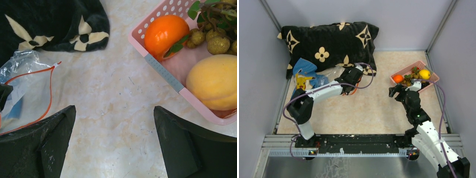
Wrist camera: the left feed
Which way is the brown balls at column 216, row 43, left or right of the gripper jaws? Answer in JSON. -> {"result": "right"}
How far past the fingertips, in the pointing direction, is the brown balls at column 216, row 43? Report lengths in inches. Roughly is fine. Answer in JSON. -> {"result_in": 4}
